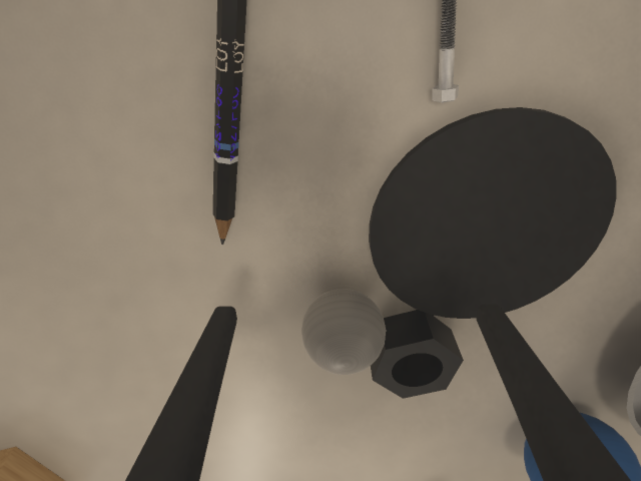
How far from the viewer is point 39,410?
0.779 feet

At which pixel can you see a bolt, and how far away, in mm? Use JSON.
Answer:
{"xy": [447, 55], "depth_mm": 128}

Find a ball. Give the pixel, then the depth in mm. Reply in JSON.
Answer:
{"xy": [344, 332], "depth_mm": 160}

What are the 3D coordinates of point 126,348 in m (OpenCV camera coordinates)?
(-0.102, 0.057, 0.209)

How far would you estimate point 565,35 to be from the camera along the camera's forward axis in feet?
0.431

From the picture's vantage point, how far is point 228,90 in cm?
13.1

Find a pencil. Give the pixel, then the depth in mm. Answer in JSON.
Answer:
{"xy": [227, 109], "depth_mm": 135}

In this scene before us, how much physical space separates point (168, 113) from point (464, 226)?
0.406 ft

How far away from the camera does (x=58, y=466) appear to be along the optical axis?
10.70 inches

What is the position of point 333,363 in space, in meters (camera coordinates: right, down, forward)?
(0.005, 0.050, 0.163)

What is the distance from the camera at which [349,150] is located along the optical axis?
0.498ft

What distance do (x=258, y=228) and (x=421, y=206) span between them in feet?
0.224

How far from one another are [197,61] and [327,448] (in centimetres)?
24.2

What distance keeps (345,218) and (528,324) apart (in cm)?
11.5

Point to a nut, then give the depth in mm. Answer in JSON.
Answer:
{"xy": [420, 366], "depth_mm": 207}

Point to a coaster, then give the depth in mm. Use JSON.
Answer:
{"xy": [492, 211], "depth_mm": 163}

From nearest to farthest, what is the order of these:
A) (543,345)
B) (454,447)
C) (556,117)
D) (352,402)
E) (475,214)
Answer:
1. (556,117)
2. (475,214)
3. (543,345)
4. (352,402)
5. (454,447)

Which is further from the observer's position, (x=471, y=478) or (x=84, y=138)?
(x=471, y=478)

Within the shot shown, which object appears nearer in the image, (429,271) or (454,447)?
(429,271)

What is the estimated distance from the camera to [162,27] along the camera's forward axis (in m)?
0.128

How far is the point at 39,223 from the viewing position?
0.167 metres

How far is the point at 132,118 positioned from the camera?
14.4cm
